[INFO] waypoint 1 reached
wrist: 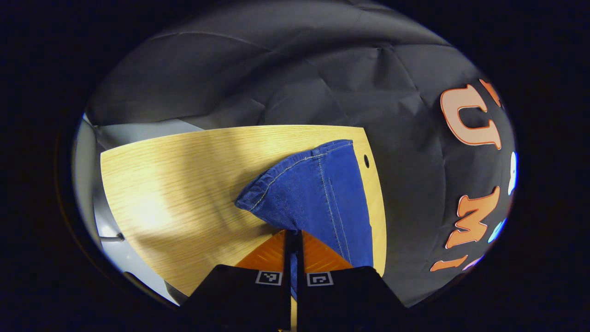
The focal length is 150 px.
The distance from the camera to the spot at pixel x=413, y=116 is 46.1 centimetres.
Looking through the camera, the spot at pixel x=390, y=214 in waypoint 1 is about 65.5 centimetres away.
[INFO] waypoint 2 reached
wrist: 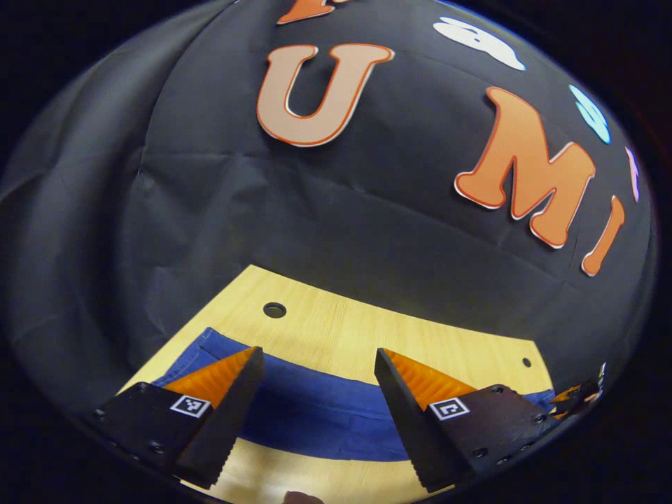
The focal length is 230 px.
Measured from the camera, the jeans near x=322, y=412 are 29.7 centimetres away.
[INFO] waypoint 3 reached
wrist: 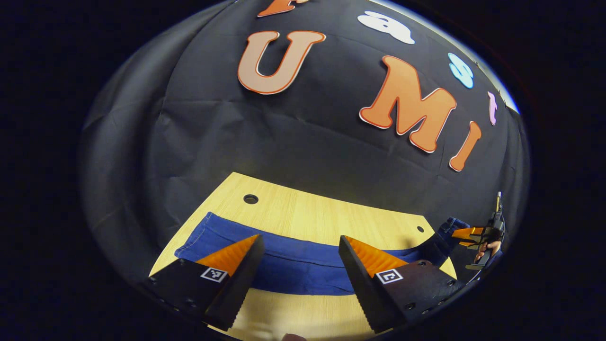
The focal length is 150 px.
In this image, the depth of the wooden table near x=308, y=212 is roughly 58.3 centimetres.
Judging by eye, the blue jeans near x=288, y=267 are 32.9 centimetres from the camera.
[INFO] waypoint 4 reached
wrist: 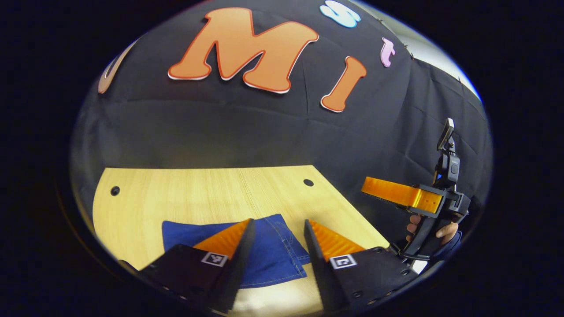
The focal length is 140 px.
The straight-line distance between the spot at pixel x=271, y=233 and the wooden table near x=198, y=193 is 30.5 centimetres.
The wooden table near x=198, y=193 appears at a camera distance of 44.5 centimetres.
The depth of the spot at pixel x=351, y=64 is 37.8 centimetres.
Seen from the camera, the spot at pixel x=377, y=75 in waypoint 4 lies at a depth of 43.9 centimetres.
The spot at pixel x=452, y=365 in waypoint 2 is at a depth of 48.3 centimetres.
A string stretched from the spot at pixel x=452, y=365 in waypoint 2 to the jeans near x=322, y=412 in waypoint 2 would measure 39.4 centimetres.
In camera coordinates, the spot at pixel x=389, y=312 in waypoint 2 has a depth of 65.0 centimetres.
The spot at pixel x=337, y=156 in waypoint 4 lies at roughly 80.6 centimetres from the camera.
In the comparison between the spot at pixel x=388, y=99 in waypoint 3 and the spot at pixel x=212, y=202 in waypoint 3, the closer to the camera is the spot at pixel x=388, y=99 in waypoint 3.
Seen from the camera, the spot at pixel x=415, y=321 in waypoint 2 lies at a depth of 63.7 centimetres.
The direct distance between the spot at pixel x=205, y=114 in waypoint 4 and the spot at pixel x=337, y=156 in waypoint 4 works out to 73.2 centimetres.
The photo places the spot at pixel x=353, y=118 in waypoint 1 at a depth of 67.8 centimetres.
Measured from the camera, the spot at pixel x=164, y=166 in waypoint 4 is 44.6 centimetres away.
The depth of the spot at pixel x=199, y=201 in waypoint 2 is 56.0 centimetres.
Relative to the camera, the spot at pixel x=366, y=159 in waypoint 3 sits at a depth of 54.4 centimetres.
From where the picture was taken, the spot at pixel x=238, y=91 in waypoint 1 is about 62.4 centimetres away.
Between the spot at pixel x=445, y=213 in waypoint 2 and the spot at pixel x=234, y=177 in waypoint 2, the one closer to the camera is the spot at pixel x=445, y=213 in waypoint 2.
